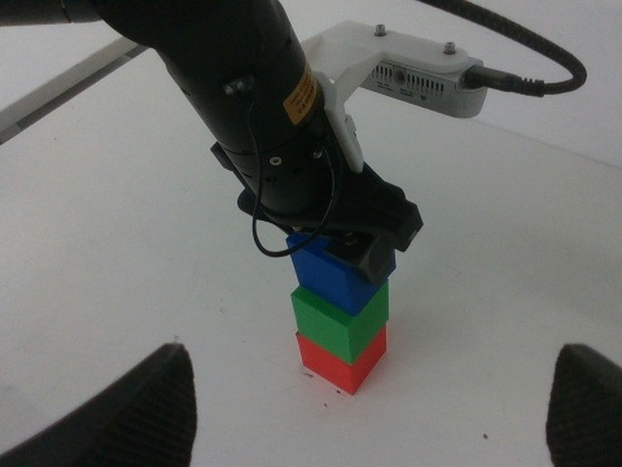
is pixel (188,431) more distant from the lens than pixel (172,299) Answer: no
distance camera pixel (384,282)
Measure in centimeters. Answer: 39.9 cm
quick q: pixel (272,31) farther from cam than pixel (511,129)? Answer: no
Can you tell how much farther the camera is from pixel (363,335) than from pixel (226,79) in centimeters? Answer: 18.0 cm
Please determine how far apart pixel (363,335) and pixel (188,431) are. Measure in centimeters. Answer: 30.9 cm
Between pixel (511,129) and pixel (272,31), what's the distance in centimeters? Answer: 47.6 cm
